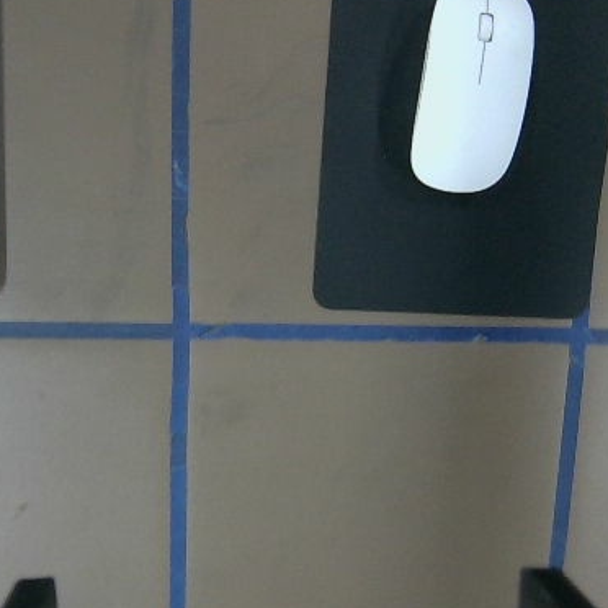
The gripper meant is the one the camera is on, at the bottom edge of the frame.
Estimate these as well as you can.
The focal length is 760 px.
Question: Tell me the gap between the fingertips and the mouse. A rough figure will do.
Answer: Approx. 13 inches

